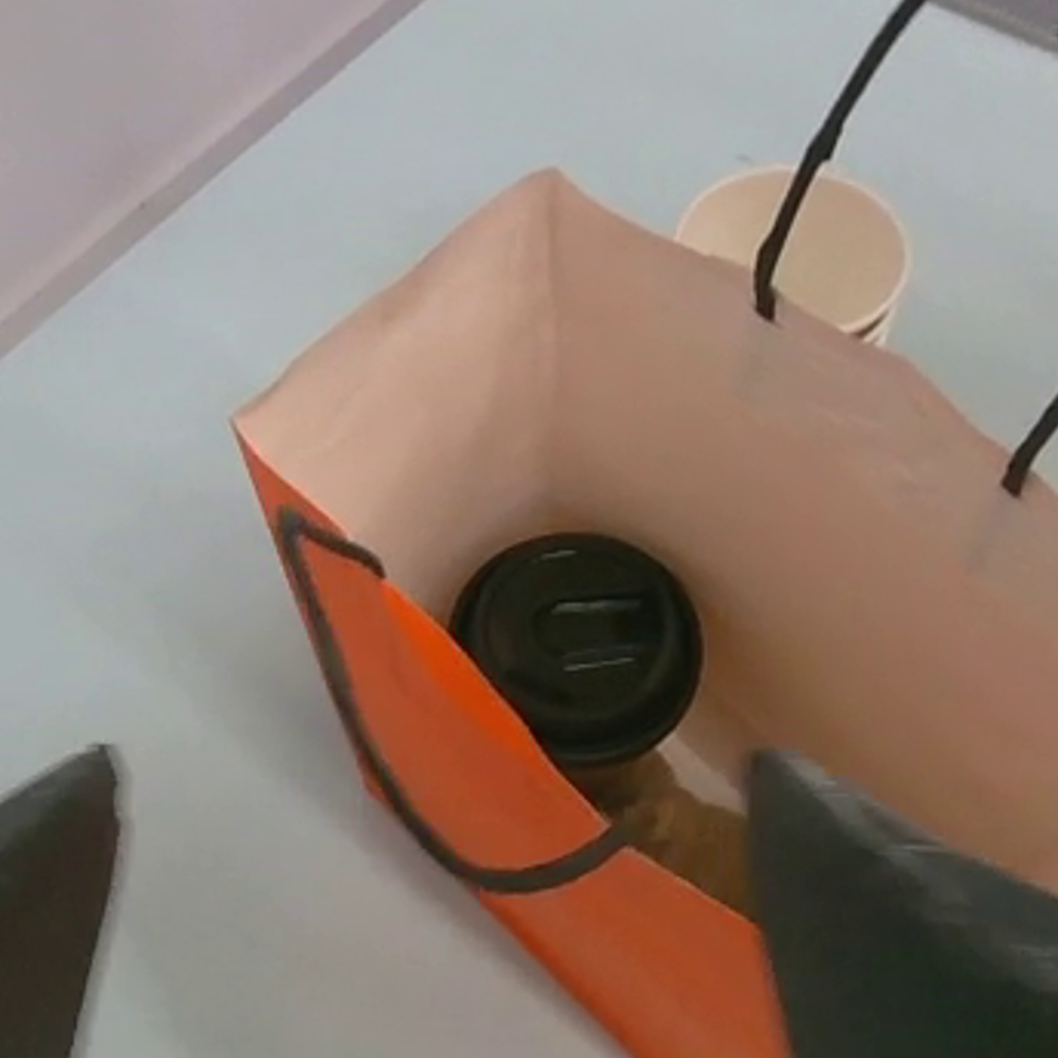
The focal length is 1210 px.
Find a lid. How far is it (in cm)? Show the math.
Position in the image: (576, 625)
Opposite edges: (515, 545), (666, 735)
Span in pixels = sqrt((666 - 515)^2 + (735 - 545)^2) = 243 px
Real span: about 8.5 cm
Distance from the camera = focal length * real span / span in pixels = 1210 * 8.5 / 243 = 42.3 cm
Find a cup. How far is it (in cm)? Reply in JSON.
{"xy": [844, 266], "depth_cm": 48.8}
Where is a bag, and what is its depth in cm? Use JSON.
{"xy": [838, 521], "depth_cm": 33.5}
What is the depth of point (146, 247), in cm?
66.9
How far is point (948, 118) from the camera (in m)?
0.669
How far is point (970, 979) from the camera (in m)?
0.087
